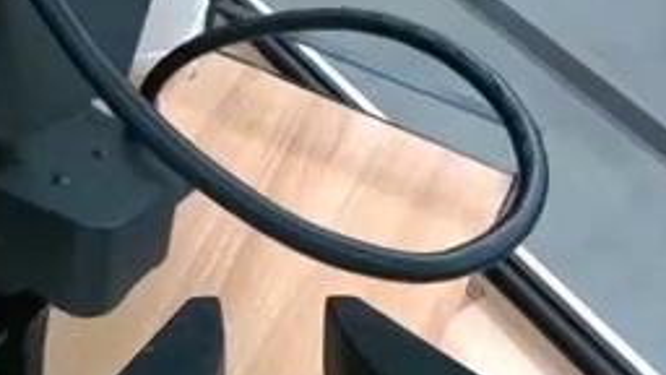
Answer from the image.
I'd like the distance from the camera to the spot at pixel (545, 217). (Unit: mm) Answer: Roughly 1796 mm from the viewpoint.
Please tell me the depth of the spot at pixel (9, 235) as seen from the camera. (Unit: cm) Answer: 21.0 cm, roughly.
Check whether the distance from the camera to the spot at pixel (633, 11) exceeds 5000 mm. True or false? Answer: False.
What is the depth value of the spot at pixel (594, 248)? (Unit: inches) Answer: 69.4 in from the camera.
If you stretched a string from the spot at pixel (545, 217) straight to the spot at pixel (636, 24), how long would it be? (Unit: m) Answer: Straight line: 0.679 m.
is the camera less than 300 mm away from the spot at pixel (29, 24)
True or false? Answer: True.
